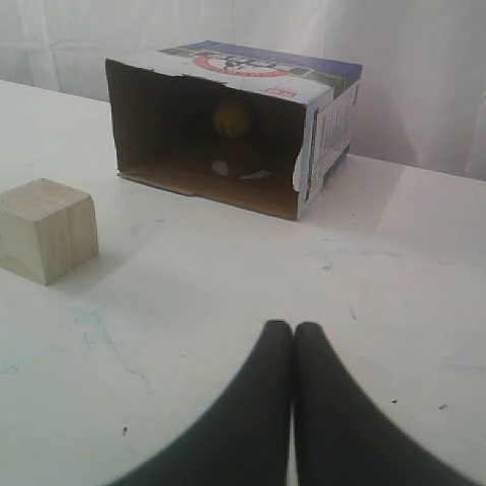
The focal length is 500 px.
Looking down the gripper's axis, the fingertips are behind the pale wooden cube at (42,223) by 27.9 cm.
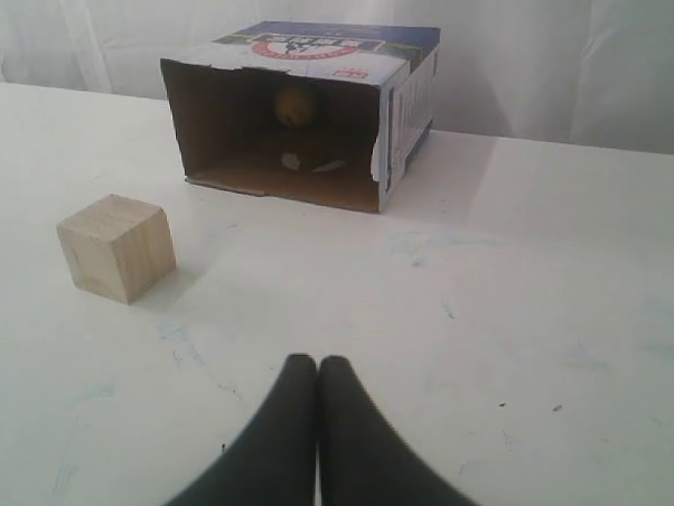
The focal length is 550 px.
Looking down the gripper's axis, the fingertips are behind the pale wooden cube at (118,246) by 30.6 cm.
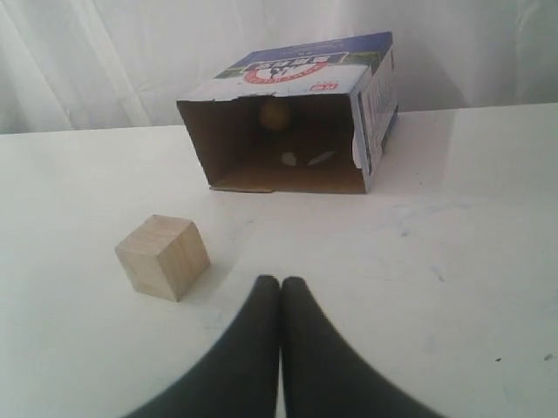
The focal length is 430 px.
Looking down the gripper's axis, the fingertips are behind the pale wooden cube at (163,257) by 27.7 cm.
